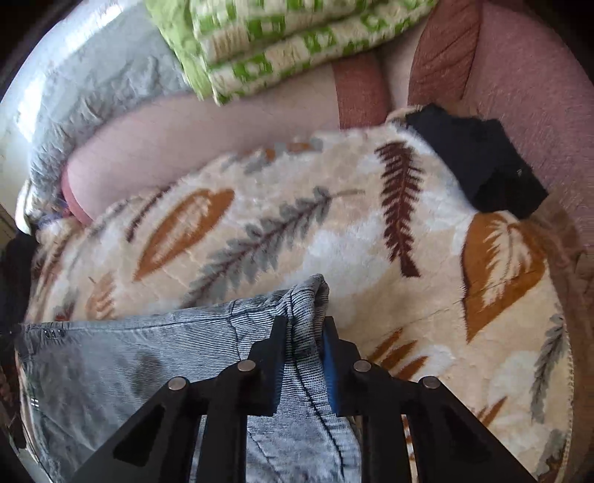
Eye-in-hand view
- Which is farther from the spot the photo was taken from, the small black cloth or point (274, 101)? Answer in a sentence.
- My answer is point (274, 101).
